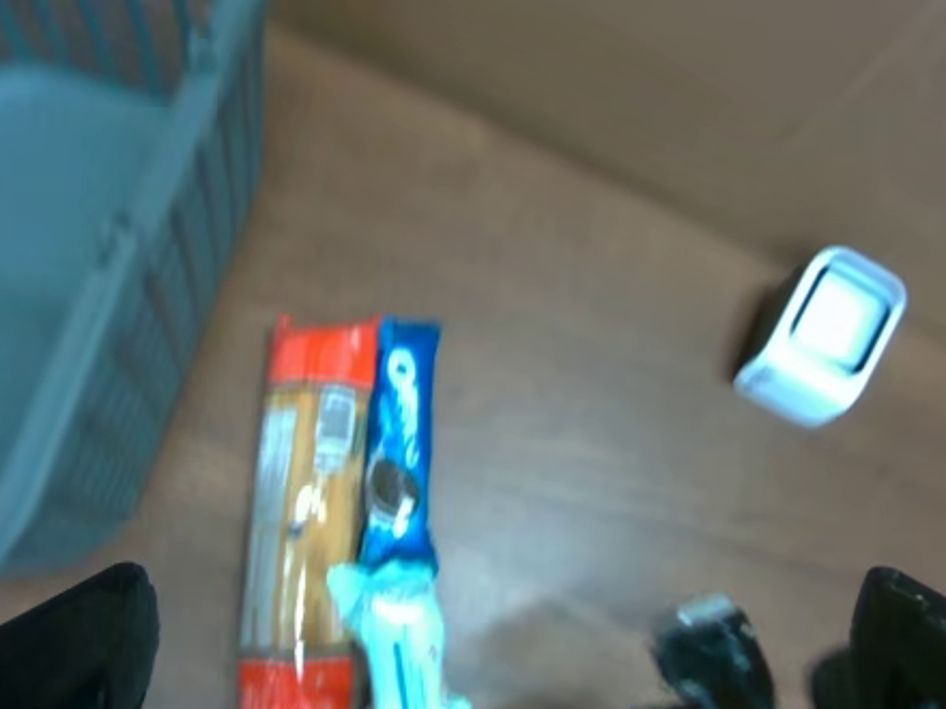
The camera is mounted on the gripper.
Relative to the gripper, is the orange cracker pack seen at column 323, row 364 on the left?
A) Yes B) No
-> A
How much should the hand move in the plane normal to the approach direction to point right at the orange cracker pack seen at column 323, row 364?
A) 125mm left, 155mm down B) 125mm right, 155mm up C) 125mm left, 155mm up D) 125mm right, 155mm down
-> A
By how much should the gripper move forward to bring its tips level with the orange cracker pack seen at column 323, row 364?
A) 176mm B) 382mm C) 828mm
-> B
